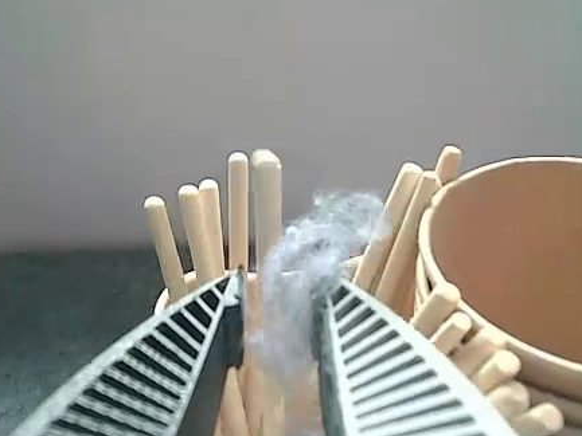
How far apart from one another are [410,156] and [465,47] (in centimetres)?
7.9

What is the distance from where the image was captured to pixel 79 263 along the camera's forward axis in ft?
1.46

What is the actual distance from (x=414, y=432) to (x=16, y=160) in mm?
377

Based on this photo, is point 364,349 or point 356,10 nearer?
point 364,349

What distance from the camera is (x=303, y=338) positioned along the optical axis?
119 millimetres

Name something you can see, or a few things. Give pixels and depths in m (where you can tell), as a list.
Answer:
- grey fluff tuft [304, 259]
- pale wall [238, 46]: 0.355 m

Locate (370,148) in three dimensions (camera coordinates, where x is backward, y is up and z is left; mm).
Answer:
(-402, 46, -52)

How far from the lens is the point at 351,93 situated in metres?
0.38

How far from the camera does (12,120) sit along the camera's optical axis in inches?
14.95

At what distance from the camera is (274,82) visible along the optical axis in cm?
37.1

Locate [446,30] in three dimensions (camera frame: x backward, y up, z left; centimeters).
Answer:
(-35.3, 10.9, -9.0)

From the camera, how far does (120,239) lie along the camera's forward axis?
1.454 feet

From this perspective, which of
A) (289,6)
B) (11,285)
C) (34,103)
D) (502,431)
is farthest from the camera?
(11,285)

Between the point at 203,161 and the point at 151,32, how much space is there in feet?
0.31

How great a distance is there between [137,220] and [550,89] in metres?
0.29

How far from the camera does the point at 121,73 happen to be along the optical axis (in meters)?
0.36

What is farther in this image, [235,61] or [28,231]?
[28,231]

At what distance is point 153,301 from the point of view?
1.356 feet
